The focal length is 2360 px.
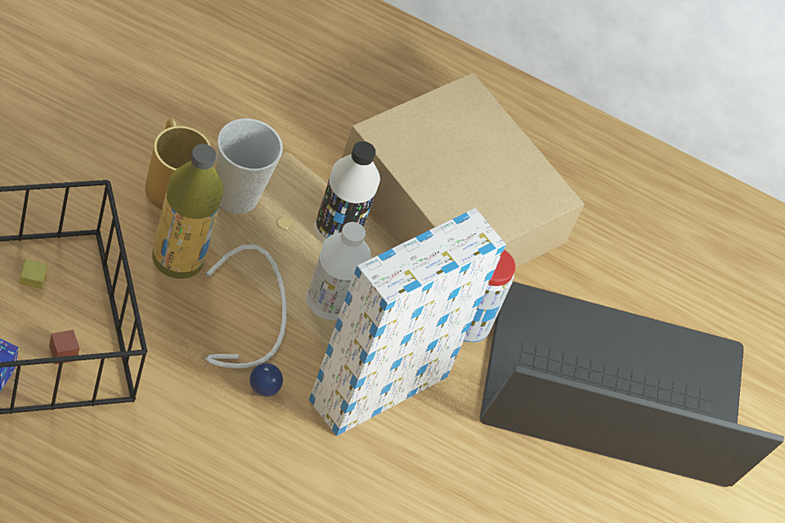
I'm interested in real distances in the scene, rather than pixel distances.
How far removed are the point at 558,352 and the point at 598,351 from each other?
0.187 feet

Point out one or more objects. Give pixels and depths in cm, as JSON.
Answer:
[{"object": "cup", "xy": [246, 162], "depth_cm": 317.2}]

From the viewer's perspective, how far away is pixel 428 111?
3222 millimetres

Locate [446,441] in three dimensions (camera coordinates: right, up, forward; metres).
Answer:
(0.069, -0.231, 3.028)

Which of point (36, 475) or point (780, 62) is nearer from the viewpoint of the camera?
point (36, 475)

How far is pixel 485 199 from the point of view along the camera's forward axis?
315.4cm

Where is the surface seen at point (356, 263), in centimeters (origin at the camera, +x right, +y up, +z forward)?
(-4.6, -0.3, 301.1)

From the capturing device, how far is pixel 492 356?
10.194ft

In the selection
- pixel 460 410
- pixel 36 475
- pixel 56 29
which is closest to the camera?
pixel 36 475

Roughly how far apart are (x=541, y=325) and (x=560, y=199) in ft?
0.57

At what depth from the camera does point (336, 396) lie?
9.688 feet

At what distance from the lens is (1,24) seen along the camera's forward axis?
10.714 ft

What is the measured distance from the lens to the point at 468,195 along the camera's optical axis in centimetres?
315.1

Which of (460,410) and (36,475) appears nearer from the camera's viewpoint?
(36,475)

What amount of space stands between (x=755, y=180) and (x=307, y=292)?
70.7 centimetres

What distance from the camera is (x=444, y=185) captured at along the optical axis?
3.15 metres

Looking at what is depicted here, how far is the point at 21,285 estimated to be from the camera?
3024 millimetres

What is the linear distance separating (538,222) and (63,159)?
64.0 centimetres
